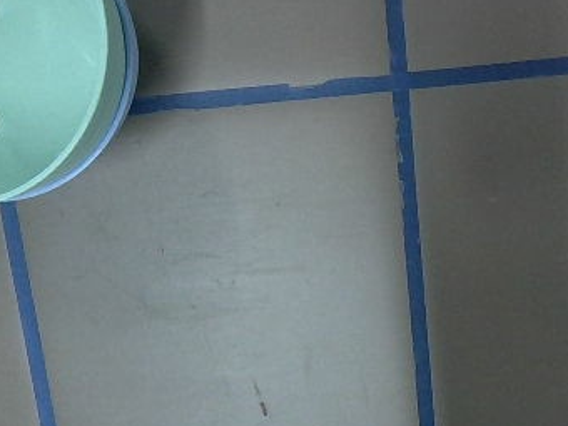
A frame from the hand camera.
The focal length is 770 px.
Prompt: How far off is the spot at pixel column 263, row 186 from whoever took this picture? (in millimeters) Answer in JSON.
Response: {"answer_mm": 467}

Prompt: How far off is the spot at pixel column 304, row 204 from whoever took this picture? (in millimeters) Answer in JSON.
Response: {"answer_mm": 466}

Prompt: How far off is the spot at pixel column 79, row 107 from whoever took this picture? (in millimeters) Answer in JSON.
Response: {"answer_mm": 458}

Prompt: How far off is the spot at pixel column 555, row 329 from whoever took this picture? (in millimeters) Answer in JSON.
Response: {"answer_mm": 461}

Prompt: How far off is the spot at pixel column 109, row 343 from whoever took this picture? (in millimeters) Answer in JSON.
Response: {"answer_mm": 492}

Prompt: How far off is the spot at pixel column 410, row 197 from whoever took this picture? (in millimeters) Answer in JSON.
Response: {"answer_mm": 458}

